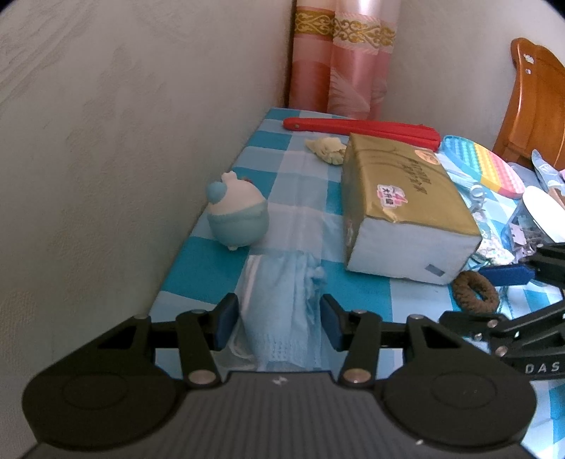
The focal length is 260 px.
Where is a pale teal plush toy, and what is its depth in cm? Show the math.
Location: (238, 214)
Opposite edges: (225, 173), (248, 245)
Size in the image = √((248 - 225)² + (245 - 173)²) = 76 px
Real size ≈ 5.5 cm
Distance = focal length · real size / size in the image = 260 · 5.5 / 76 = 18.8 cm
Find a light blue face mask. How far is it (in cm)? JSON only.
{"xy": [277, 333], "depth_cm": 11.6}
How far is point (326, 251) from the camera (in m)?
0.207
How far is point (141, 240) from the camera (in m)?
0.145
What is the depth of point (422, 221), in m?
0.149
